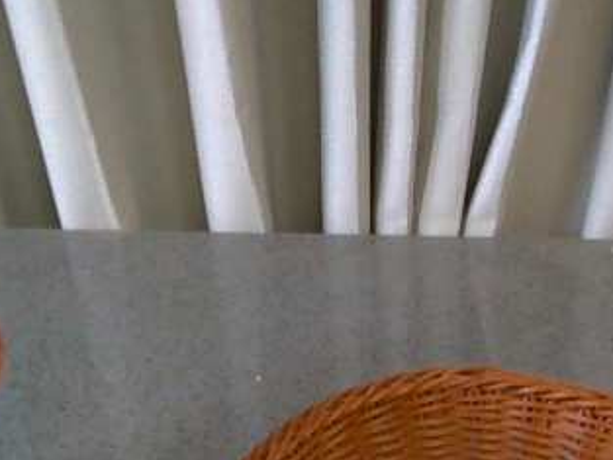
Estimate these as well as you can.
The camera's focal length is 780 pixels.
I'd like the distance from the camera to pixel 226,353. -> 0.520 m
Measure the straight-line distance from pixel 94,280 to pixel 188,419. -> 0.192 m
Is pixel 506,206 more distant from the camera than 0.4 m? Yes or no? -> yes
Judge whether pixel 451,10 lies more than 0.89 m away from the camera. Yes or no? -> no
Depth reading at pixel 437,46? -> 0.569 m
Next: pixel 196,89 or pixel 188,419, which is closer to the camera? -> pixel 188,419
